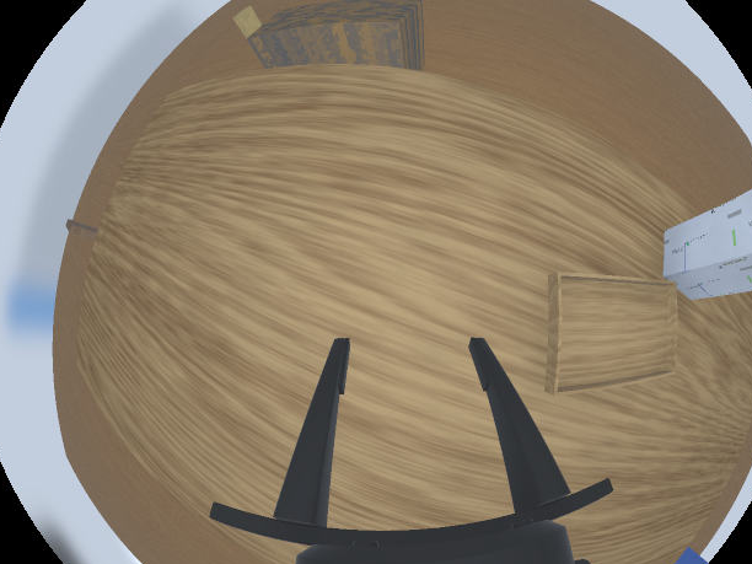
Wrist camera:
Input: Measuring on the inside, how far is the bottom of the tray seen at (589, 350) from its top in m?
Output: 0.013
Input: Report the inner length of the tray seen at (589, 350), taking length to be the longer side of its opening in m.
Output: 0.150
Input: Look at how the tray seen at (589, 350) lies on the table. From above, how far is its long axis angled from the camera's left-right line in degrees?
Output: 2
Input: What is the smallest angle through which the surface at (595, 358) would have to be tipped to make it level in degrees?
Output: 0
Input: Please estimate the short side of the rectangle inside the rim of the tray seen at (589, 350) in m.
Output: 0.082
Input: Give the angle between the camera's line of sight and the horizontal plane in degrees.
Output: 77
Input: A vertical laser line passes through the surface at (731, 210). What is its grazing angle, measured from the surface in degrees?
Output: 0
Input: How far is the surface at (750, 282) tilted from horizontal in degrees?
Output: 90
